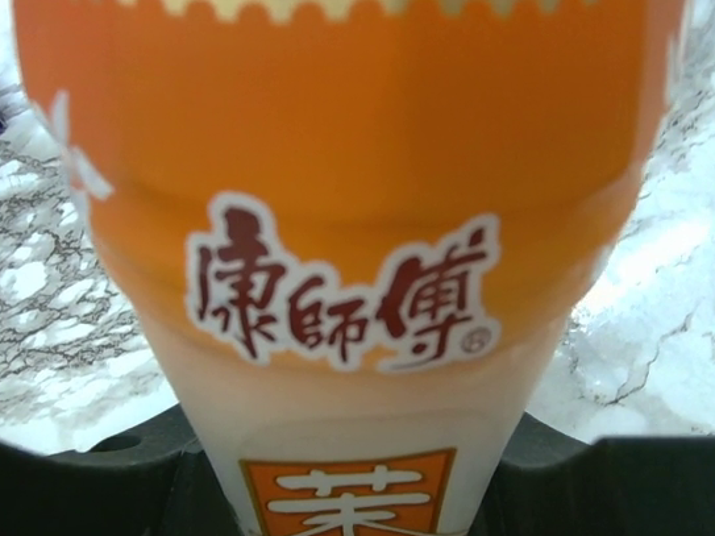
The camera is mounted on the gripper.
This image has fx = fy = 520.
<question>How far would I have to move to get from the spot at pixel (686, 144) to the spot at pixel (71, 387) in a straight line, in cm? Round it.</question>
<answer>Around 32 cm.</answer>
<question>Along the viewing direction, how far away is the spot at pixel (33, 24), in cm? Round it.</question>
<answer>About 4 cm.</answer>
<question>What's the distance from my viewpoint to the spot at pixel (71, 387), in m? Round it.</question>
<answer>The depth is 0.26 m.</answer>
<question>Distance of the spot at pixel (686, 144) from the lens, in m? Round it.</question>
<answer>0.24 m, roughly.</answer>
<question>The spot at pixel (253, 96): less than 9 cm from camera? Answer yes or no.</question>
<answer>Yes.</answer>
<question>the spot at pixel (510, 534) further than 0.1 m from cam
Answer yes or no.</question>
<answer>No.</answer>
